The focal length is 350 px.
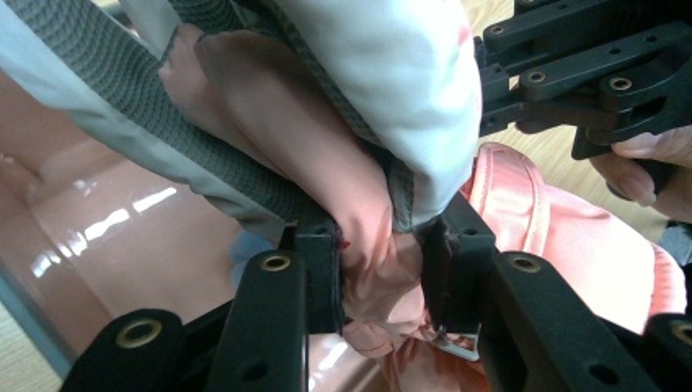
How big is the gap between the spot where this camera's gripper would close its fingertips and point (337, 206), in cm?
3.3

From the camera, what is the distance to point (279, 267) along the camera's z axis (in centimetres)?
7.1

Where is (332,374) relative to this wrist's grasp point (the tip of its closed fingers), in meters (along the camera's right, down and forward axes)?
(-0.019, 0.114, 0.124)

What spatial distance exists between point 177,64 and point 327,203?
0.047 meters

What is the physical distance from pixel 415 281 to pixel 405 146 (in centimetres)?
3.8

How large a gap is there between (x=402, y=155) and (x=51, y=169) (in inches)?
8.94

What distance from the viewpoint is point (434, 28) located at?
57mm

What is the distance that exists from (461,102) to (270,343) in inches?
2.10

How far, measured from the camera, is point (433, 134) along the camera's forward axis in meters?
0.068

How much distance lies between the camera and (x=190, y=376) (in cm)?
5.8

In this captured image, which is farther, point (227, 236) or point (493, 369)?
point (227, 236)

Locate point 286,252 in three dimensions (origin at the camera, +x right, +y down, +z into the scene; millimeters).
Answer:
(-12, 12, 76)

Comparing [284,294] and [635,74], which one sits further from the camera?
[635,74]

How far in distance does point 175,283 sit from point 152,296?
14 millimetres

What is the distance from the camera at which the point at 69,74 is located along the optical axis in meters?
0.076

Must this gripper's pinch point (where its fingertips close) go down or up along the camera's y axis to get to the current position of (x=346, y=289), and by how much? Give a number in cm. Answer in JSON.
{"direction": "down", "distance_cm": 1.8}

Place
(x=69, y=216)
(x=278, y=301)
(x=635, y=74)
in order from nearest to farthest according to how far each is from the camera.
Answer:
(x=278, y=301), (x=635, y=74), (x=69, y=216)

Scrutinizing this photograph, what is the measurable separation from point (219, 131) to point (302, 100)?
0.082ft

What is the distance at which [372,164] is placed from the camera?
0.084 metres

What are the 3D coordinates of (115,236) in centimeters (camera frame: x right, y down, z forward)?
(-13.5, 2.4, 20.6)

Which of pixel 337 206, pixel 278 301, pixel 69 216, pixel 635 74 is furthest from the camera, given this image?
pixel 69 216

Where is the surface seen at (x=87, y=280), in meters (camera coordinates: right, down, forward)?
(-0.142, 0.047, 0.193)

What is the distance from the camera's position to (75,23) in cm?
7.6

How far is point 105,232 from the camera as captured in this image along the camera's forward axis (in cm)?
20.5

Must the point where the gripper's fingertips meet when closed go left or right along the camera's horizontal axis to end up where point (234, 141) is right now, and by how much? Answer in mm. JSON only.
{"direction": "left", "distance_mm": 38}

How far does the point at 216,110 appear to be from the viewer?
83 millimetres

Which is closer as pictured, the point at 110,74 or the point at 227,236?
the point at 110,74
